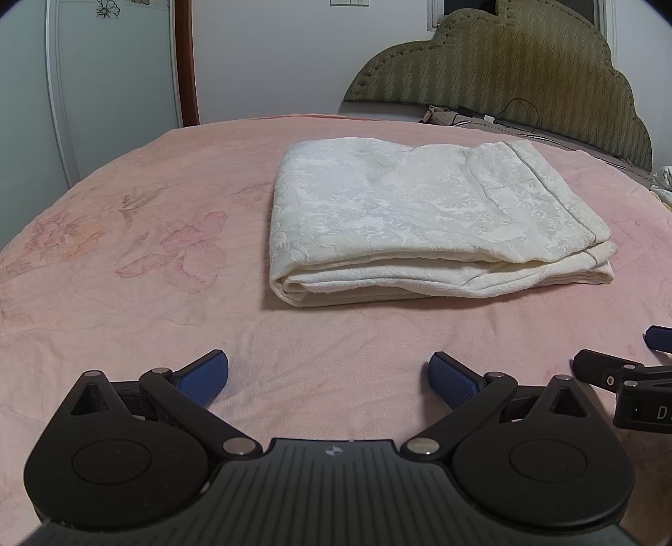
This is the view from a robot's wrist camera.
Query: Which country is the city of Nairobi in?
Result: Kenya
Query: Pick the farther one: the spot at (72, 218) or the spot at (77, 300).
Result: the spot at (72, 218)
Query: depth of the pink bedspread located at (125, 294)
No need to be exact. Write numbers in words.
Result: one hundred ninety-seven millimetres
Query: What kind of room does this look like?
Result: It looks like a bedroom, since there is a bed with a padded headboard.
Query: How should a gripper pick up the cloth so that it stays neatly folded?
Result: Grip all the folded layers together and lift slowly, keeping it level.
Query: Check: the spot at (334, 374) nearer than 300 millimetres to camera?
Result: yes
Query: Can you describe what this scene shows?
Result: A folded white cloth with a woven pattern lies on a bed with a pink floral cover, and a curved, studded headboard stands behind it. Black gripper jaws with dark blue tips reach in from the bottom, with part of another gripper at the right edge. There is a pale wall in the background and frosted panels on the left.
